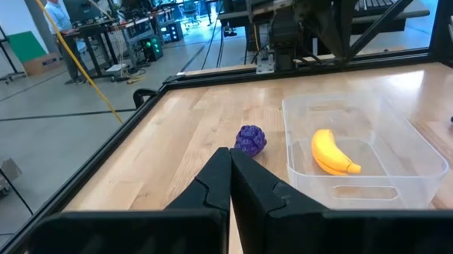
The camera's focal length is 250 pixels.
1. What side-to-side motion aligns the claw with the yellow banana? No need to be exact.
right 153 mm
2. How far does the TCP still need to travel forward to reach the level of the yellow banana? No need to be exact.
194 mm
